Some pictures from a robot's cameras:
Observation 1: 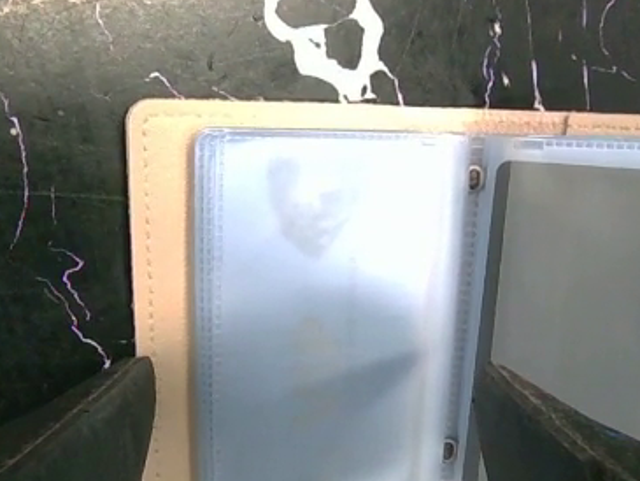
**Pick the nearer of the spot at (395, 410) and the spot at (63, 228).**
spot at (63, 228)

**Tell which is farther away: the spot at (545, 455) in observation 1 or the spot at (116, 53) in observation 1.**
spot at (116, 53) in observation 1

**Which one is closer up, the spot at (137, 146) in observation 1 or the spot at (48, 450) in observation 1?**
spot at (48, 450) in observation 1

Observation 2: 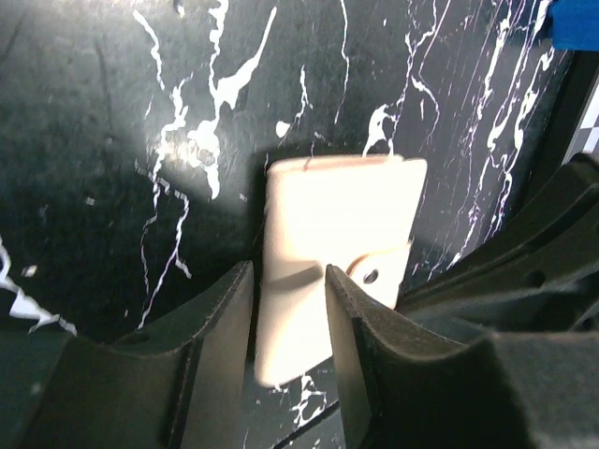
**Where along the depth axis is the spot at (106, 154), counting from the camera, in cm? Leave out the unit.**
10.2

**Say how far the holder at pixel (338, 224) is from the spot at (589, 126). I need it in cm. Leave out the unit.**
30.9

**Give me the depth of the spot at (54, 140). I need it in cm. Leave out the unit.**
9.3

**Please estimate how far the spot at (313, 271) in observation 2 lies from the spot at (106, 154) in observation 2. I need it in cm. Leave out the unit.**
8.7

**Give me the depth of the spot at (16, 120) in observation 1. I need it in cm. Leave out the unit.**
13.4

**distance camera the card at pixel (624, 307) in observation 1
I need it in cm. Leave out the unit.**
15.5

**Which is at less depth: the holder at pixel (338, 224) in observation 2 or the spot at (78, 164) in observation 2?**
spot at (78, 164) in observation 2

